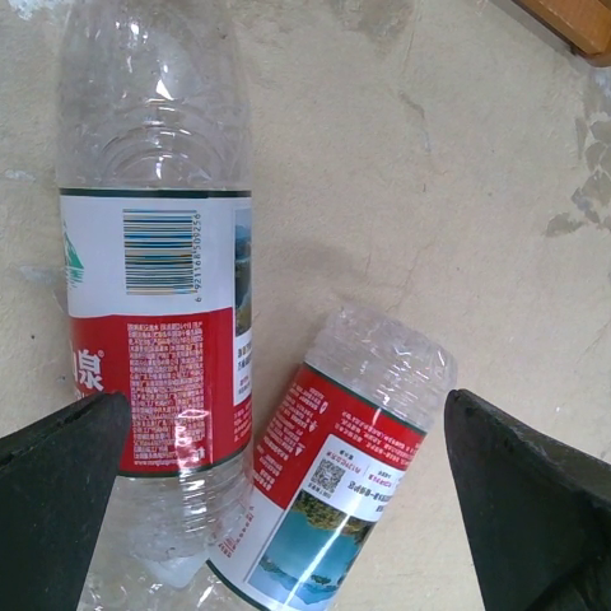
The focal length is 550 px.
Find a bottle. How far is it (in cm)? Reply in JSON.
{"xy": [154, 111], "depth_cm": 16.0}
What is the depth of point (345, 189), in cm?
25.7
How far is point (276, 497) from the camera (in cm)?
21.6
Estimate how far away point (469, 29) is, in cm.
27.2
